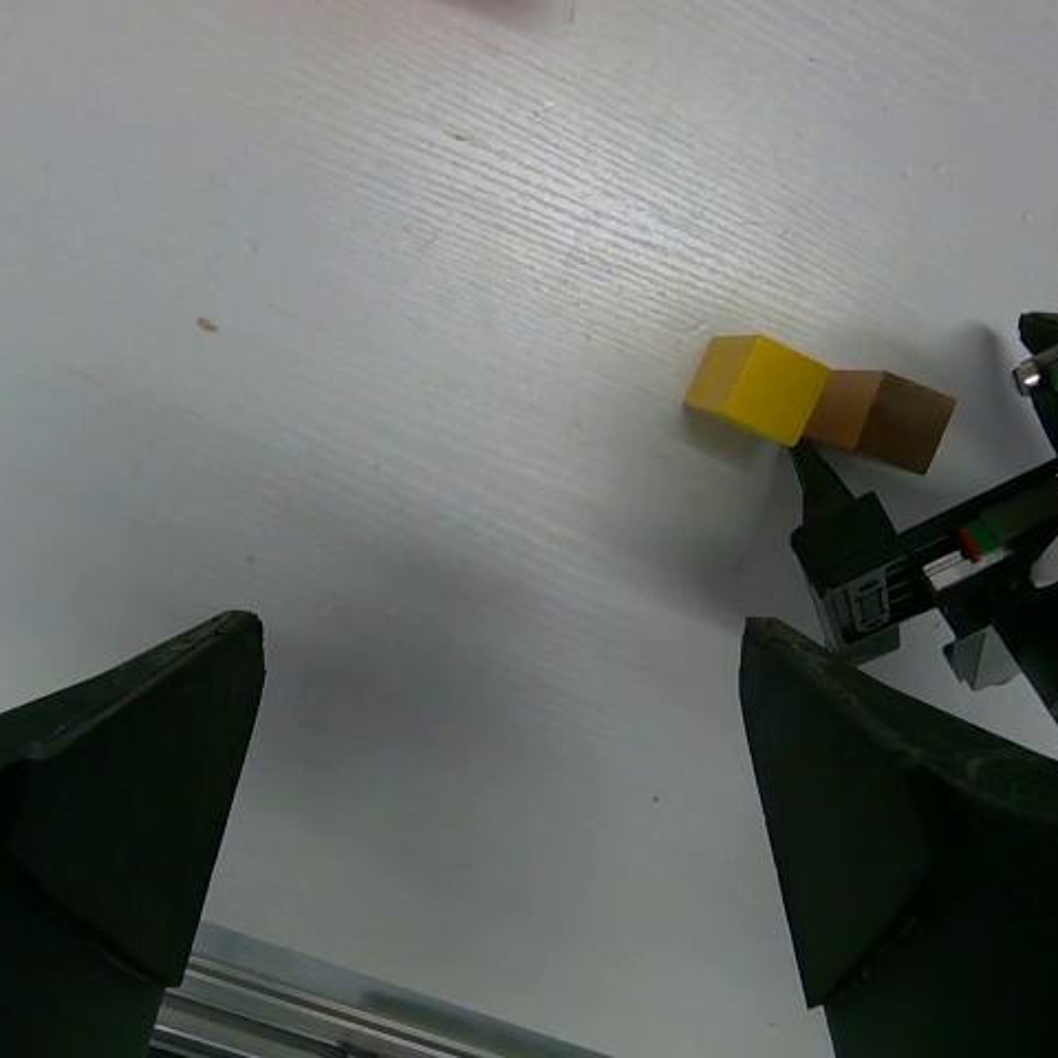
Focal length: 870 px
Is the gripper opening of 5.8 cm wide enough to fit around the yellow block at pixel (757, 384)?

Yes

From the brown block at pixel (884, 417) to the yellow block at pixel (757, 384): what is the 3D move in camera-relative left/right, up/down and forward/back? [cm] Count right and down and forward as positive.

-2.9, -1.2, 1.8

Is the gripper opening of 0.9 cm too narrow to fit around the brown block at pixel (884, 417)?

Yes

